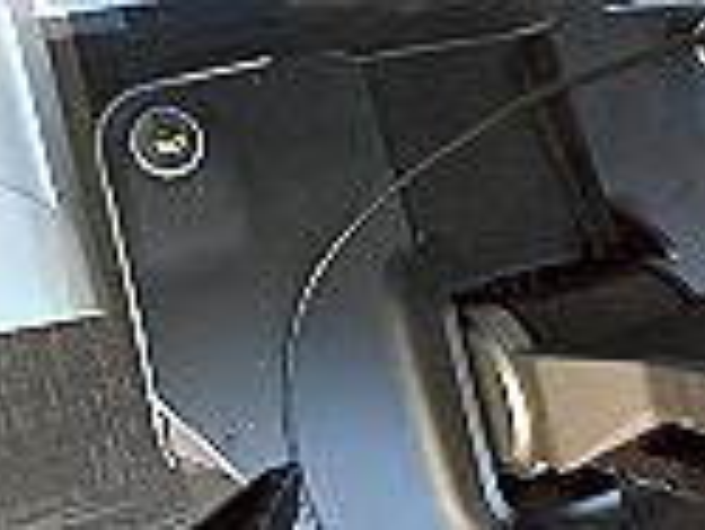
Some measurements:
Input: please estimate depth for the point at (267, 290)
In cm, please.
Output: The point at (267, 290) sits about 39.2 cm away.
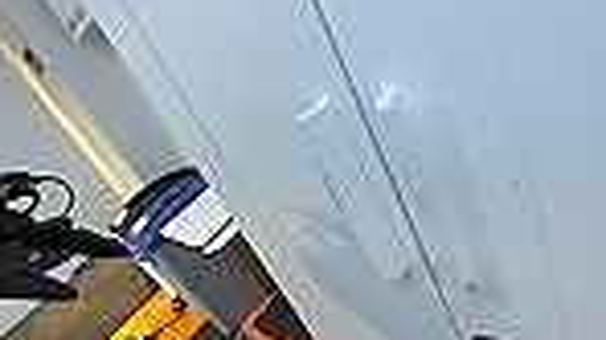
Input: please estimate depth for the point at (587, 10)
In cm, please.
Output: The point at (587, 10) sits about 15.8 cm away.
